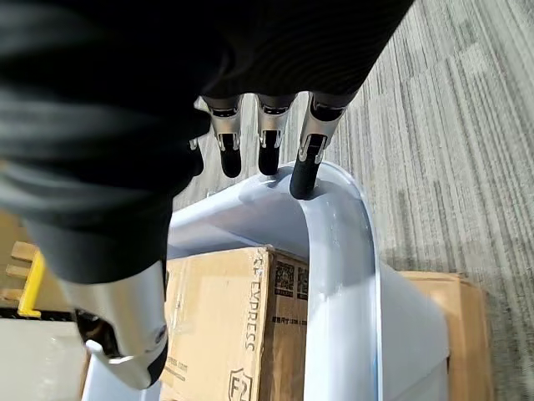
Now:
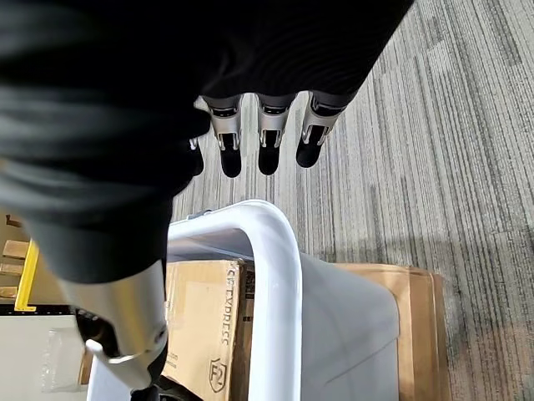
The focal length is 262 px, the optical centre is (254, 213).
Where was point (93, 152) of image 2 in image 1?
on the gripper
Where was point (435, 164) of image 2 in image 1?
[473, 168]
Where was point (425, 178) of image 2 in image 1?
[462, 182]
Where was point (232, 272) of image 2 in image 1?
[260, 261]
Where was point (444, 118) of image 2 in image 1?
[481, 119]
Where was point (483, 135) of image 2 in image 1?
[528, 137]
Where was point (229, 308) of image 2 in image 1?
[255, 304]
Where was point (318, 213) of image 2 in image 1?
hidden
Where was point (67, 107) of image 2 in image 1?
on the gripper
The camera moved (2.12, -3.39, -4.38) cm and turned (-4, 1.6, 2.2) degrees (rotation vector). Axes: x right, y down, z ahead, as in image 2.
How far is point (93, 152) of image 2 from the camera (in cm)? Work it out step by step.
In image 1: it moves with the camera, so can't triangulate
Depth ≈ 4.7 cm
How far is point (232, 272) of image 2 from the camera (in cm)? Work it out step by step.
In image 1: (260, 261)
Lens distortion: small
Without the rotation = (260, 261) rotated by (4, -1.6, -2.2) degrees = (254, 242)
Shift in y = 242 - 272 = -30 px
Pixels from centre = 242 - 213 = 29 px
Depth = (focal length · move down - pixels from centre · move ahead) / shift = (262 · (-3.39) - 29 · (-4.38)) / (-30) = (-888.18 - (-127.02)) / (-30) = -761.16 / (-30) = 25.4 cm
